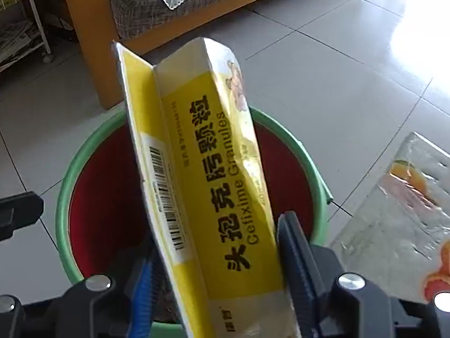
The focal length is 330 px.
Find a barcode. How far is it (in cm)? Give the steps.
Position in the image: (166, 201)
Edges: (152, 145), (179, 250)
Span in pixels = sqrt((179 - 152)**2 + (250 - 145)**2) = 108 px
True span ~ 3.4 cm
Depth = focal length * true span / span in pixels = 330 * 3.4 / 108 = 10.4 cm
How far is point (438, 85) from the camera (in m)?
1.092
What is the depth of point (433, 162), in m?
0.318
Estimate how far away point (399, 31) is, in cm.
135.9
